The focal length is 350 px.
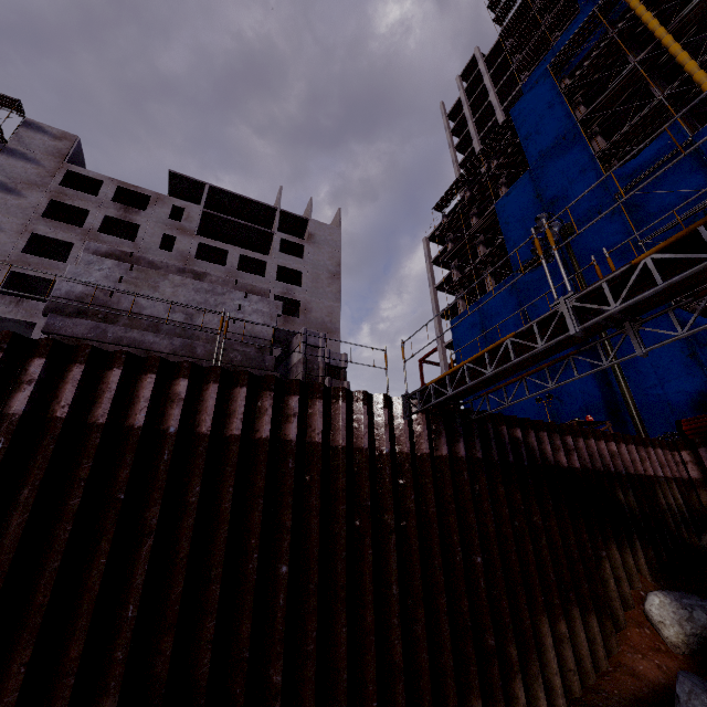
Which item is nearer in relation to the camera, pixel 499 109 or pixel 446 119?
pixel 499 109

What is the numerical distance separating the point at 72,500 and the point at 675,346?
24078 millimetres

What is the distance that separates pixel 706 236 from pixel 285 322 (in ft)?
112

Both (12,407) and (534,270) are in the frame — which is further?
(534,270)

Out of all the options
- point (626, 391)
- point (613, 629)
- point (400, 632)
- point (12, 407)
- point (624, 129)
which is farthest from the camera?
point (624, 129)

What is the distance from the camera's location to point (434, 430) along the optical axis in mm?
8133

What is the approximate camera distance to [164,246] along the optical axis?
3666 cm

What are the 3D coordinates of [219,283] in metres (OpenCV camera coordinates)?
(-3.32, -1.73, 8.73)

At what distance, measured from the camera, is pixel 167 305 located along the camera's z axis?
287 inches

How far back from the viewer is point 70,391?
5.34 m

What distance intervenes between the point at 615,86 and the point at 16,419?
35089 mm

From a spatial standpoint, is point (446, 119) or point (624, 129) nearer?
point (624, 129)

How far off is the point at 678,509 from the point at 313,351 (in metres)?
12.3

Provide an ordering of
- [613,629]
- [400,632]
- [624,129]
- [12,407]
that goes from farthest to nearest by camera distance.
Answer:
[624,129], [613,629], [400,632], [12,407]

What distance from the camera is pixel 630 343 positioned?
19781 mm

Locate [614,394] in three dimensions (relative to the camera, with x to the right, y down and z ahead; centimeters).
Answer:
(1478, 234, 2000)

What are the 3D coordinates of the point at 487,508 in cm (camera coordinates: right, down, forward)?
(293, 339, 773)

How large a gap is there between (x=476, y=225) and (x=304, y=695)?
36540mm

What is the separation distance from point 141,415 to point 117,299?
2.71m

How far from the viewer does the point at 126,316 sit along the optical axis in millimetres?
6852

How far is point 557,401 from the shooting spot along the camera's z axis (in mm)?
23078

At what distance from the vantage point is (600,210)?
22859 mm

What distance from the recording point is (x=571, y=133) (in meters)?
26.0
